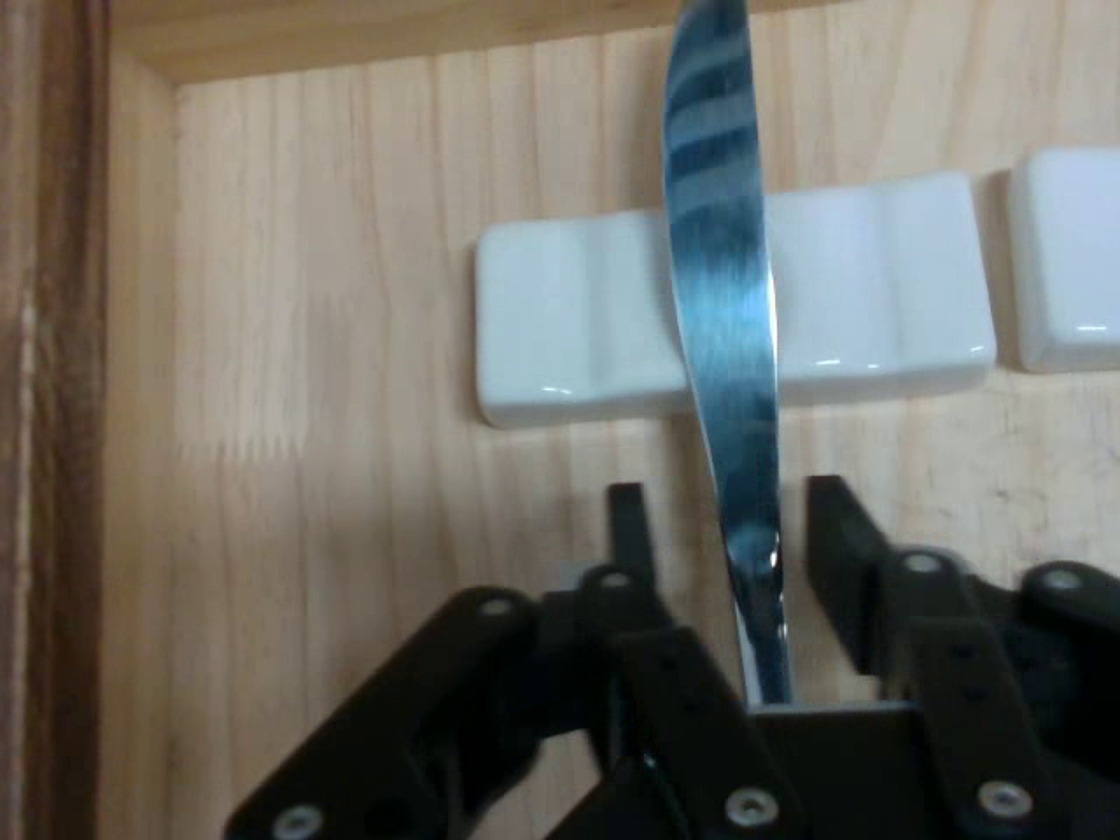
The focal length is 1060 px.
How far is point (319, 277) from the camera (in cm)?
25.1
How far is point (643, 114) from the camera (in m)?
0.24
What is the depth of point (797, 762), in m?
0.11
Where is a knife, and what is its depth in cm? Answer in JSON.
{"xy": [713, 167], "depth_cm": 21.3}
